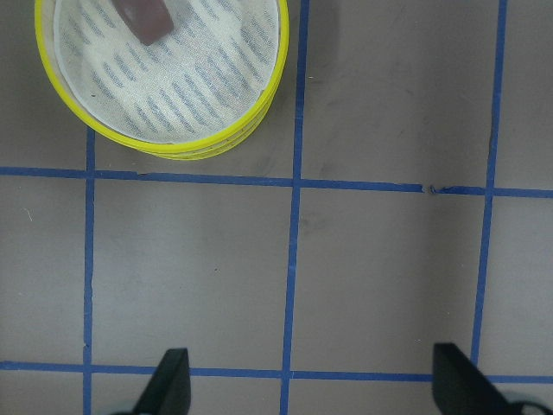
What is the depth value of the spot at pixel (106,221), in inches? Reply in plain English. Measured from the camera, the spot at pixel (106,221) is 18.8 in away.
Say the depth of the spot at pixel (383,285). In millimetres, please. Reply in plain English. The z-distance from the camera to the spot at pixel (383,285) is 496 mm.
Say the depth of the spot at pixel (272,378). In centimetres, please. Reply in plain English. Relative to the camera, the spot at pixel (272,378) sits at a depth of 50.0 cm.
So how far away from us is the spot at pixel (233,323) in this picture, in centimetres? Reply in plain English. The spot at pixel (233,323) sits 49.2 cm from the camera.
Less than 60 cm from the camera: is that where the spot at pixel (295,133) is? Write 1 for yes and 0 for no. 1
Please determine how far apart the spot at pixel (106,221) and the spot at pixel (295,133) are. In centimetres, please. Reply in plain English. As the crow flies, the spot at pixel (106,221) to the spot at pixel (295,133) is 24.9 cm.
